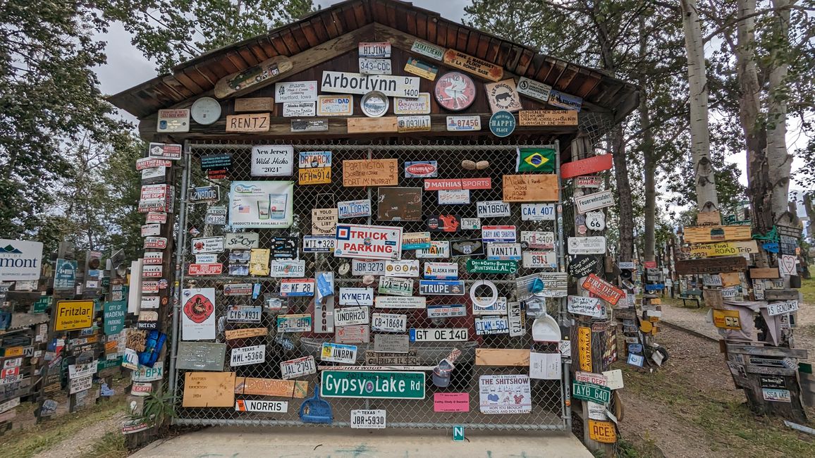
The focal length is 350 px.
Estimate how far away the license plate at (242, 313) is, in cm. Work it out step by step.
Opposite edges: (226, 313), (261, 314)
Real size ≈ 37.3 cm
Size in pixels = √((261 - 226)² + (314 - 313)²) = 35 px
Depth = focal length × real size / size in pixels = 350 × 37.3 / 35 = 373.0 cm
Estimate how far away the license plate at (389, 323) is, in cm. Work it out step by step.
Opposite edges: (371, 322), (406, 324)
Real size ≈ 37.5 cm
Size in pixels = √((406 - 371)² + (324 - 322)²) = 35 px
Depth = focal length × real size / size in pixels = 350 × 37.5 / 35 = 375.0 cm
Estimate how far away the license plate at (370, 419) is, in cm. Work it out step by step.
Opposite edges: (350, 419), (386, 419)
Real size ≈ 36.1 cm
Size in pixels = 386 - 350 = 36 px
Depth = focal length × real size / size in pixels = 350 × 36.1 / 36 = 351.0 cm
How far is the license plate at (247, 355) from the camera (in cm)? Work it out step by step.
Opposite edges: (229, 358), (265, 353)
Real size ≈ 37.8 cm
Size in pixels = √((265 - 229)² + (358 - 353)²) = 36 px
Depth = focal length × real size / size in pixels = 350 × 37.8 / 36 = 367.5 cm
